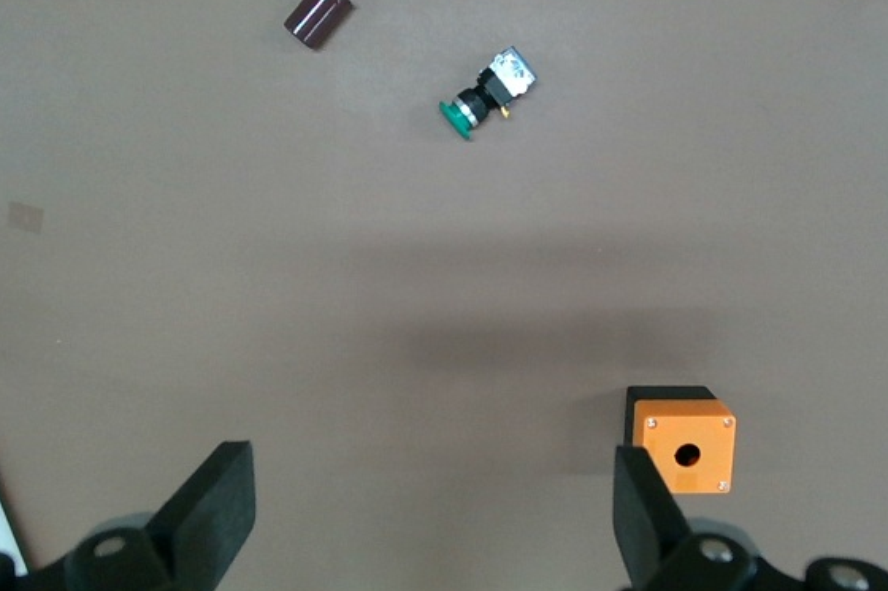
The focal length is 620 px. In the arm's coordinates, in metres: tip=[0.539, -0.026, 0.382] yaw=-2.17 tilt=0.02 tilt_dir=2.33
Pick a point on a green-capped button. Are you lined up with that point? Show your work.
Green-capped button: at (486, 102)
Spot straight below the gripper: (465, 243)
Error right in the picture: about 0.019 m
Error up in the picture: about 0.121 m
Picture right, in the arm's axes = (cos(yaw), sin(yaw)) = (cos(-2.17), sin(-2.17)) = (-0.564, -0.826)
Picture up, in the arm's axes = (-sin(yaw), cos(yaw)) = (0.826, -0.564)
Move = error right * picture right + error up * picture up = 0.019 * (-0.564, -0.826) + 0.121 * (0.826, -0.564) = (0.089, -0.084) m
Goal = tip + move = (0.539, -0.026) + (0.089, -0.084) = (0.628, -0.110) m
Length of the move = sqrt(0.089^2 + (-0.084)^2) = 0.122 m
Lined up (within 0.02 m)? 0.122 >= 0.02, so no
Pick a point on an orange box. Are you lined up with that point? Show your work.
Orange box: at (685, 442)
Spot straight below the gripper: (465, 243)
Error right in the picture: about 0.184 m
Error up in the picture: about -0.163 m
Picture right, in the arm's axes = (cos(yaw), sin(yaw)) = (cos(-2.17), sin(-2.17)) = (-0.564, -0.826)
Picture up, in the arm's axes = (-sin(yaw), cos(yaw)) = (0.826, -0.564)
Move = error right * picture right + error up * picture up = 0.184 * (-0.564, -0.826) + (-0.163) * (0.826, -0.564) = (-0.238, -0.060) m
Goal = tip + move = (0.539, -0.026) + (-0.238, -0.060) = (0.301, -0.086) m
Length of the move = sqrt((-0.238)^2 + (-0.060)^2) = 0.245 m
Lined up (within 0.02 m)? 0.245 >= 0.02, so no
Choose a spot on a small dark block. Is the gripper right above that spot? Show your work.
Small dark block: at (317, 10)
Spot straight below the gripper: (465, 243)
Error right in the picture: about -0.115 m
Error up in the picture: about 0.194 m
Picture right, in the arm's axes = (cos(yaw), sin(yaw)) = (cos(-2.17), sin(-2.17)) = (-0.564, -0.826)
Picture up, in the arm's axes = (-sin(yaw), cos(yaw)) = (0.826, -0.564)
Move = error right * picture right + error up * picture up = -0.115 * (-0.564, -0.826) + 0.194 * (0.826, -0.564) = (0.225, -0.014) m
Goal = tip + move = (0.539, -0.026) + (0.225, -0.014) = (0.764, -0.040) m
Length of the move = sqrt(0.225^2 + (-0.014)^2) = 0.225 m
Lined up (within 0.02 m)? 0.225 >= 0.02, so no
